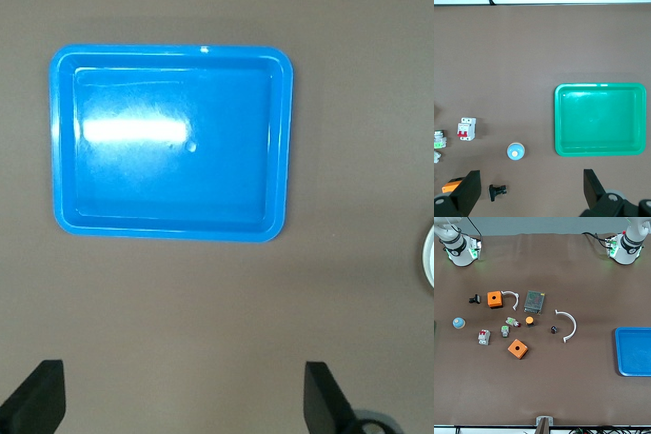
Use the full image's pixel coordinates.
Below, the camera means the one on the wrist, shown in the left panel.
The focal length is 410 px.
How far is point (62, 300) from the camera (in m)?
0.642
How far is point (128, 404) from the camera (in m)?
0.666
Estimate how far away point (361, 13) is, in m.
0.549
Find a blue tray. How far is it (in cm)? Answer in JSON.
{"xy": [66, 142], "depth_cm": 58.6}
